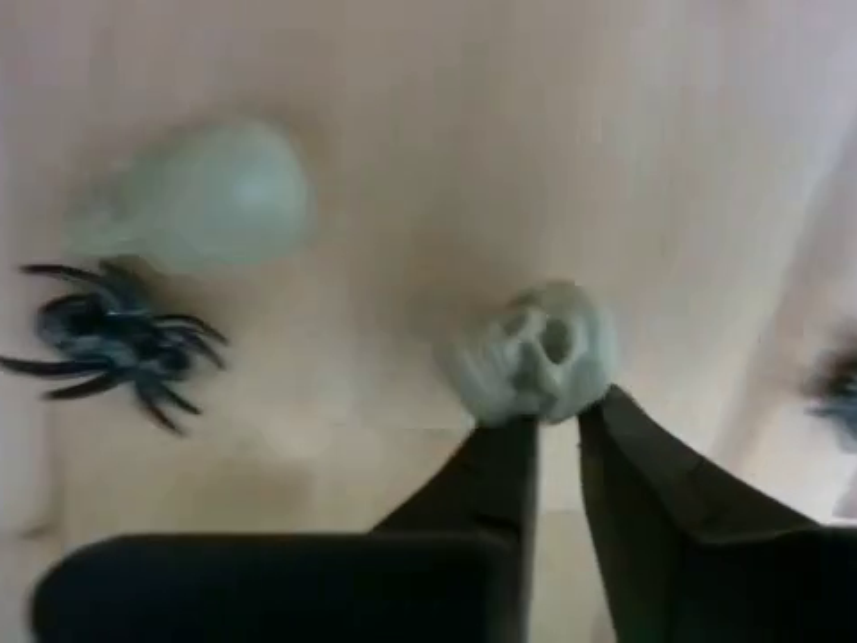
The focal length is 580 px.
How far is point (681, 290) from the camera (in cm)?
11.3
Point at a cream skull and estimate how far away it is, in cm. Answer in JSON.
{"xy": [532, 350], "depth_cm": 10.0}
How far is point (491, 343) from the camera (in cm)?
10.2
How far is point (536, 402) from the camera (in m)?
0.10
